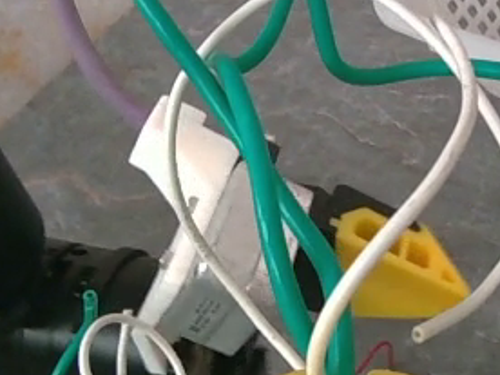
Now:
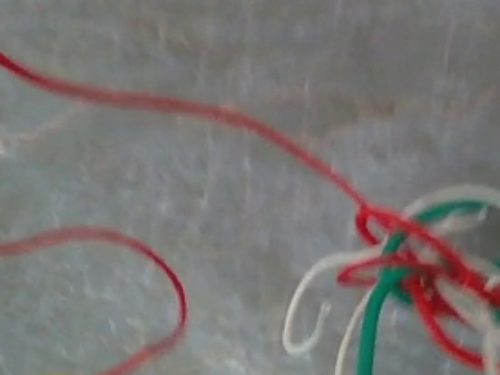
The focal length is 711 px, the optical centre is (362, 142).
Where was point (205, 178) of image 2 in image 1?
hidden
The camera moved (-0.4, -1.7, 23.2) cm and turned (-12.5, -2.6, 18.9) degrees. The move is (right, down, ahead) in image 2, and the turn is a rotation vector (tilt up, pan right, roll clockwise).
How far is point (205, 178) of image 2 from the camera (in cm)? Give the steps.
Match in image 1: hidden, so can't triangulate
Depth by eye ≈ 25.3 cm
